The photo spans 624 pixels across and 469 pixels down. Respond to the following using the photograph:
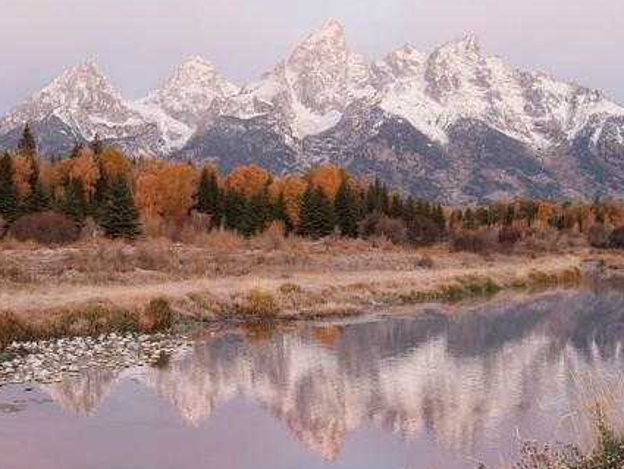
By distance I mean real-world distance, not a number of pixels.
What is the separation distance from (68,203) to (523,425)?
6606 centimetres

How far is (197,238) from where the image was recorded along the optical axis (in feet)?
202

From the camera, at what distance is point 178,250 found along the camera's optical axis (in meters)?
50.1

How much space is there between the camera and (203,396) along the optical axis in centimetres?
1732

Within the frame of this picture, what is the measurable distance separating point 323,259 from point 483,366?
110ft

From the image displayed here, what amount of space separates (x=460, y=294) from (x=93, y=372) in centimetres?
2913

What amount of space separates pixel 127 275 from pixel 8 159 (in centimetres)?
4171

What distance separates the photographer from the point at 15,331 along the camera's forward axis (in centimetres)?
2200

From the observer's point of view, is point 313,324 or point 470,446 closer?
point 470,446

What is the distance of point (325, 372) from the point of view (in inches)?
795

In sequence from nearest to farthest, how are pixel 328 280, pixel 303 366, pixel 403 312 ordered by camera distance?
pixel 303 366 → pixel 403 312 → pixel 328 280

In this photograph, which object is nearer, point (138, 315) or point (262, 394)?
point (262, 394)

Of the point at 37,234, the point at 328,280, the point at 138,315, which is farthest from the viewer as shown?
the point at 37,234

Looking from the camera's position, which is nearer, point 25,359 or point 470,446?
point 470,446

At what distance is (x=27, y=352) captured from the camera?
68.2 ft

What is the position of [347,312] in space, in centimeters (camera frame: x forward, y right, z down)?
(3303, 166, 372)

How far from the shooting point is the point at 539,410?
16468 mm

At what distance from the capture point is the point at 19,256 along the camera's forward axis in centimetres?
3981

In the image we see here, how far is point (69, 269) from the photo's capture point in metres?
37.2

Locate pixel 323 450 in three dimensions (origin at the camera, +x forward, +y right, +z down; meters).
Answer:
(13.60, 0.22, 4.26)

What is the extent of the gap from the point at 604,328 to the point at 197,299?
18347mm

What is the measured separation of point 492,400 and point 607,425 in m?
6.49

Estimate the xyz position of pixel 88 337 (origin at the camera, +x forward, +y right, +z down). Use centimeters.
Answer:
(2359, -787, 363)
